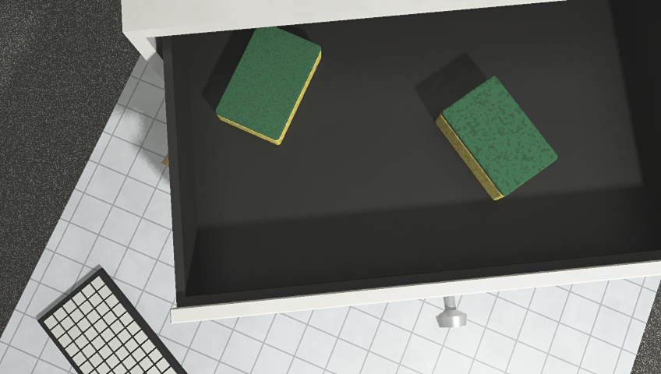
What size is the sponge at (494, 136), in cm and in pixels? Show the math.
Actual size ≈ 9.7 cm
Endpoints: (464, 96), (527, 180)
Size in the image = √((527 − 464)² + (180 − 96)²) = 105 px
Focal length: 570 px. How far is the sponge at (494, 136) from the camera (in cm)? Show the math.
Distance from the camera = focal length × actual size / size in the image = 570 × 9.7 / 105 = 52.7 cm
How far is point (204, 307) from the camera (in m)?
0.462
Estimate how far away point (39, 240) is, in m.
1.612
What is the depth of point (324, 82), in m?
0.573
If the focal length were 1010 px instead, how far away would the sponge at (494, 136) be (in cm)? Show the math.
Distance from the camera = focal length × actual size / size in the image = 1010 × 9.7 / 105 = 93.3 cm
